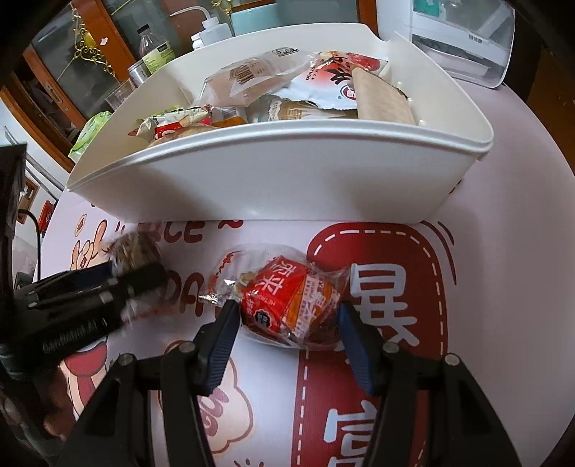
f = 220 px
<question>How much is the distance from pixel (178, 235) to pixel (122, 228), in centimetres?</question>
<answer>approx 9.5 cm</answer>
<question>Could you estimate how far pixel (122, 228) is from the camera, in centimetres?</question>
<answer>Roughly 19.5 cm.</answer>
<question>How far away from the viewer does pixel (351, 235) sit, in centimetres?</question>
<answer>Close to 14.4 cm.</answer>
